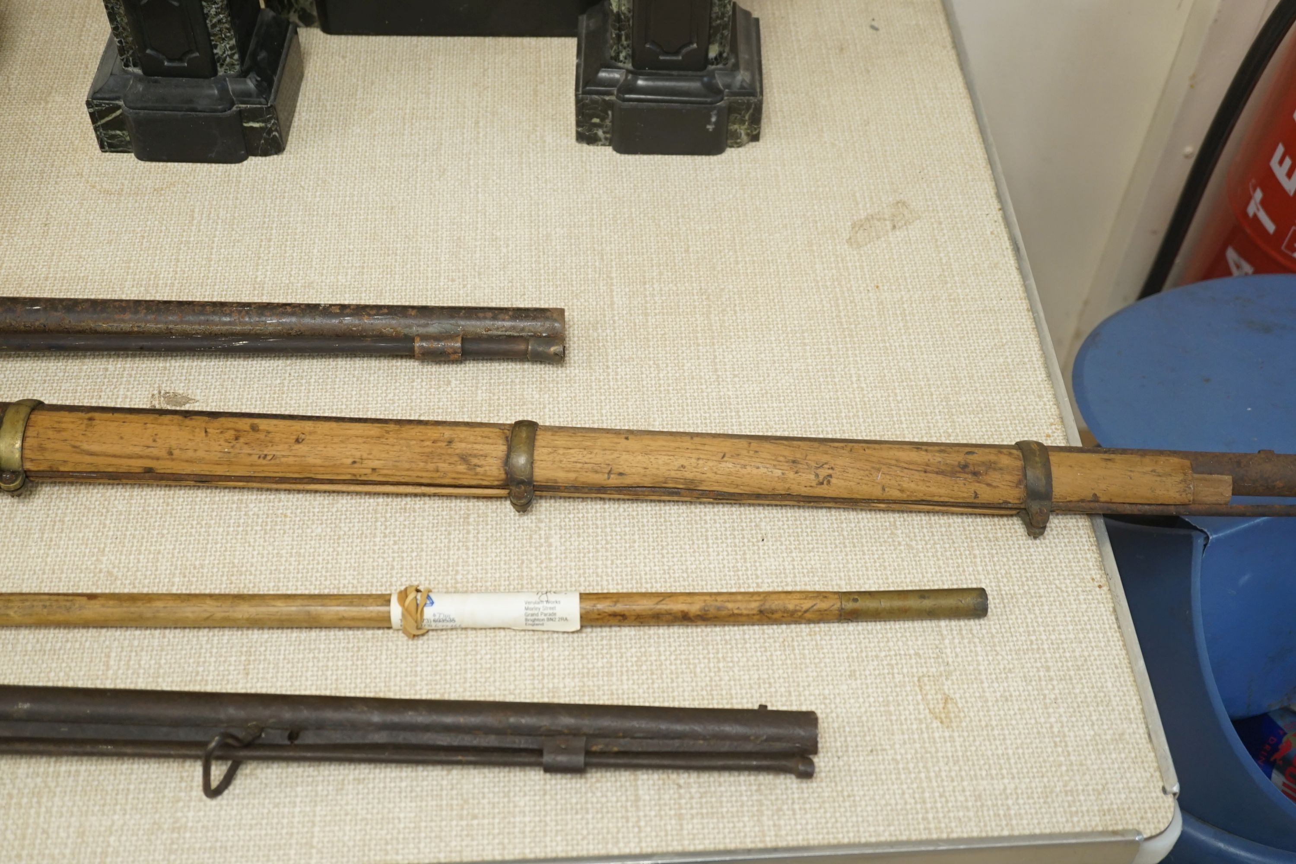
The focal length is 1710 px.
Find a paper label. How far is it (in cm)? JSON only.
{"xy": [499, 610], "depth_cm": 81.0}
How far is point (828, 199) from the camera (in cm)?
99.4
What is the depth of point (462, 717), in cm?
77.5
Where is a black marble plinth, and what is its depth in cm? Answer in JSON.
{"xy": [202, 104], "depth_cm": 96.6}
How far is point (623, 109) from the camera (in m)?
0.987
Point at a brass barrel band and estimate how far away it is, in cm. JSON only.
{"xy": [521, 464], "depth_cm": 83.1}
